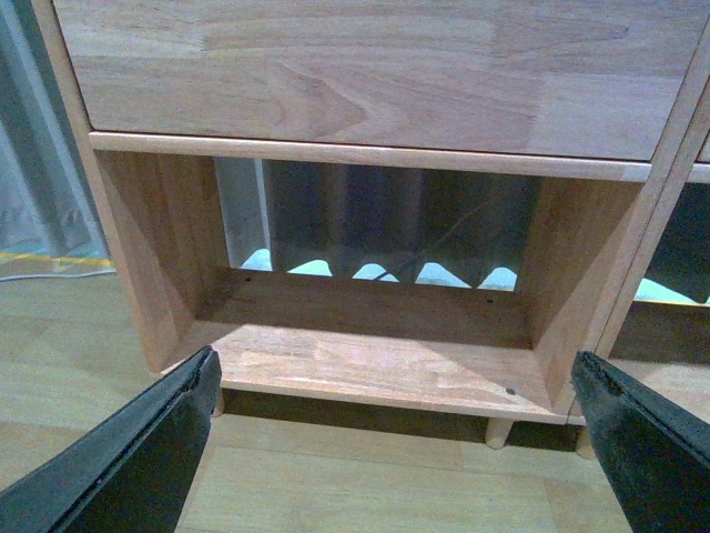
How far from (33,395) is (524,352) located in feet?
2.998

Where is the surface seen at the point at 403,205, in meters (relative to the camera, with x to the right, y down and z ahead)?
(0.092, -0.126, 0.838)

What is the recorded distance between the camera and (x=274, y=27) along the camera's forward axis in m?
0.380

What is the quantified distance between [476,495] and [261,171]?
68.6cm

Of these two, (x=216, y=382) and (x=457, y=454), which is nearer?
(x=216, y=382)

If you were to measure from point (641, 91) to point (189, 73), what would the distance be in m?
0.398

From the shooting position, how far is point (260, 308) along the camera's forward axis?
795mm

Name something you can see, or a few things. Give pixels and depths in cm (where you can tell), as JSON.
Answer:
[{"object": "pale wooden floor", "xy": [366, 489], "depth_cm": 66.5}, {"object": "dark pleated curtain", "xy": [377, 217]}]

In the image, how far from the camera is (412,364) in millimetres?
671

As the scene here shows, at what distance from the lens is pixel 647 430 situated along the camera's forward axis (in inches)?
3.08

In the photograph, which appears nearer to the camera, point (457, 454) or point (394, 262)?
point (457, 454)

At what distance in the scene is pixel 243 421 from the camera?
2.566ft

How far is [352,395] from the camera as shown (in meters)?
0.617

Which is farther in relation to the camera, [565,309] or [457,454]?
[457,454]

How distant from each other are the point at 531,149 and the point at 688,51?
0.438ft

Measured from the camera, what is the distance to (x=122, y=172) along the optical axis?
0.497m

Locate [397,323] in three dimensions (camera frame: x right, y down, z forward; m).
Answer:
(0.074, 0.087, 0.762)

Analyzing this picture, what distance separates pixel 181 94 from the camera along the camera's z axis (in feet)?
1.377
